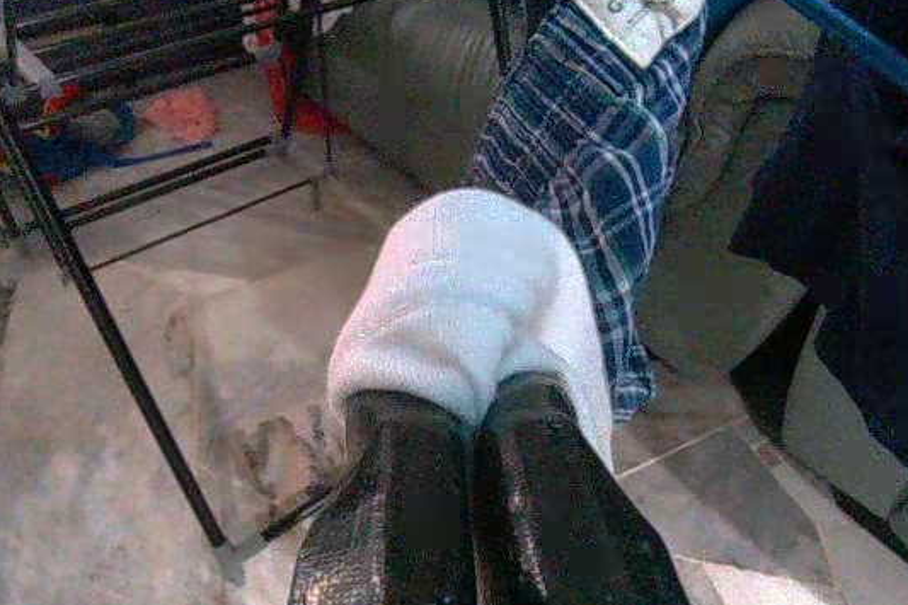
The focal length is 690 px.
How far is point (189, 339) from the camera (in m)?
1.028
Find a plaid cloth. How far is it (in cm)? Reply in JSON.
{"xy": [578, 140], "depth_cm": 27.3}
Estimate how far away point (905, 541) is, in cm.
80.9
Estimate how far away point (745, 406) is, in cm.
95.3
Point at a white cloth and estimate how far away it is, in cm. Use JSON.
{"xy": [476, 299], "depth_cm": 9.4}
